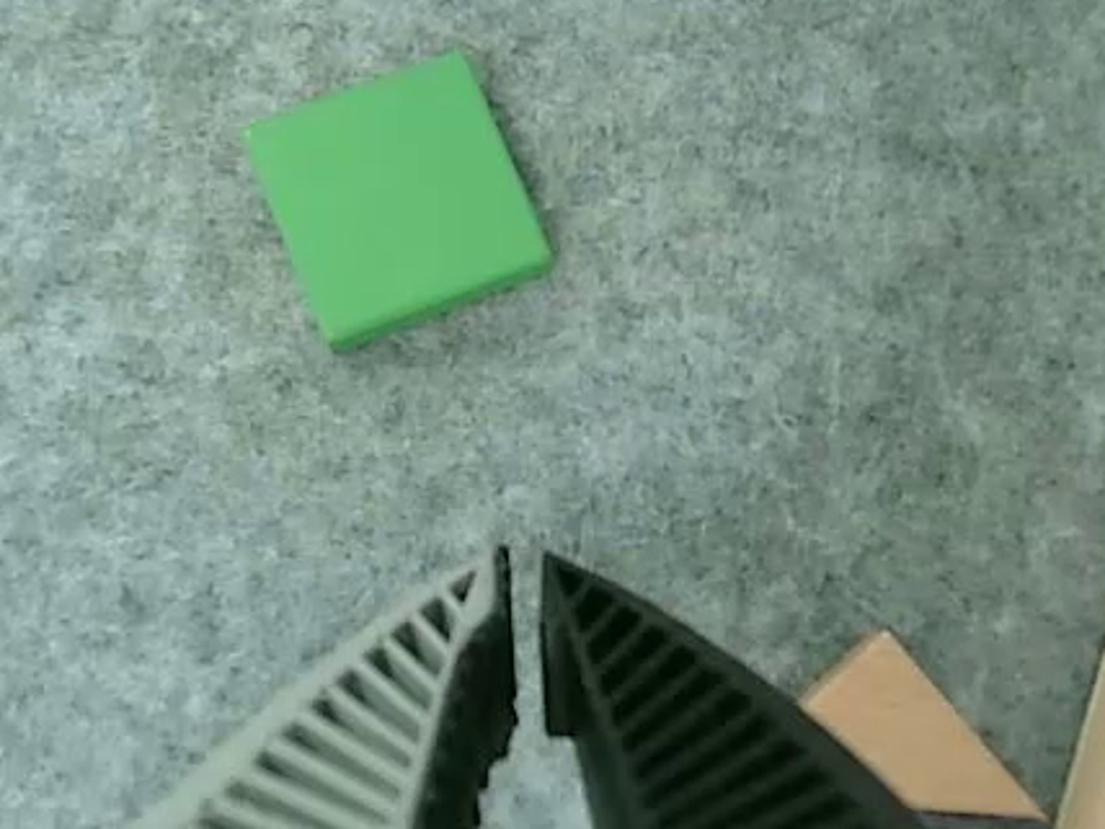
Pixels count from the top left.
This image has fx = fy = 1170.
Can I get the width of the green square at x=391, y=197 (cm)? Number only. 3.6
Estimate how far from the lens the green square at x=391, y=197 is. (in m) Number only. 0.172
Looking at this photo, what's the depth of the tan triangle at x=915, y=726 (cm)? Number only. 16.6
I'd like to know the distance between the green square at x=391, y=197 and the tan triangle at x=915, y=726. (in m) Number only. 0.107
